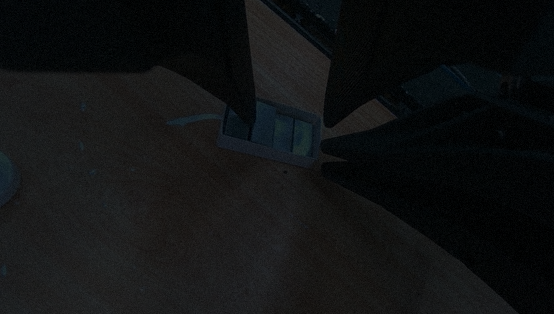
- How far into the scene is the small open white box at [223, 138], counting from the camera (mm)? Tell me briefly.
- Its depth is about 146 mm.
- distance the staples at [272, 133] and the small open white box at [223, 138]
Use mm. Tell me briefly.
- Somewhere around 27 mm.
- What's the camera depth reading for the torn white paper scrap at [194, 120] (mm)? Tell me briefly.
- The camera is 154 mm from the torn white paper scrap at [194, 120].
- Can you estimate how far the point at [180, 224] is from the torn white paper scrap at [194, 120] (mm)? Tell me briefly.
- My estimate is 57 mm.
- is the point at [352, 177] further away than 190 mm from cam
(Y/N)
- N
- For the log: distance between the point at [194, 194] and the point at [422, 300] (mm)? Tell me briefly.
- I'd say 140 mm.
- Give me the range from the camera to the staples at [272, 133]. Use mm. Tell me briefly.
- 156 mm, roughly.
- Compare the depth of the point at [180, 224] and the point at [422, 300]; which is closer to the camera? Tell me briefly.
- The point at [180, 224], I think.
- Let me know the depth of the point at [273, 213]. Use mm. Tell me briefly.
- About 148 mm from the camera.
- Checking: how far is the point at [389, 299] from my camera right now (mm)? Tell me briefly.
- I'd say 151 mm.
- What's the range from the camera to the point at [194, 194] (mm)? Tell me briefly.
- That's 138 mm.
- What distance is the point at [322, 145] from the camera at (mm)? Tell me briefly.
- Approximately 155 mm.
